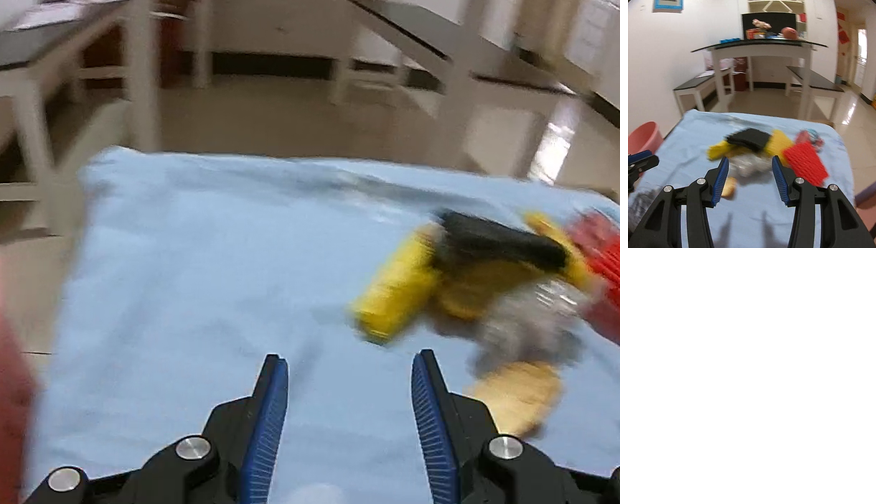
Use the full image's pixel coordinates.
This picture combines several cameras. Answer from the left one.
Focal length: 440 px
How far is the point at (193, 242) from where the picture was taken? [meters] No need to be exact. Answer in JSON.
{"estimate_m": 0.29}
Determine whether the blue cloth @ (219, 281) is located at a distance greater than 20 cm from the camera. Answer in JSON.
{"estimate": true}
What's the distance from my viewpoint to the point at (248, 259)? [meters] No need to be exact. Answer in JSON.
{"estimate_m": 0.29}
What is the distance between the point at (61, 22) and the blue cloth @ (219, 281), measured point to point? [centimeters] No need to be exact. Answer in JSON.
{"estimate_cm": 110}
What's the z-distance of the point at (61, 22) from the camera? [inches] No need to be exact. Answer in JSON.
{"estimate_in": 37}
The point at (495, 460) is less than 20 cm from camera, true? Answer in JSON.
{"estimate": true}
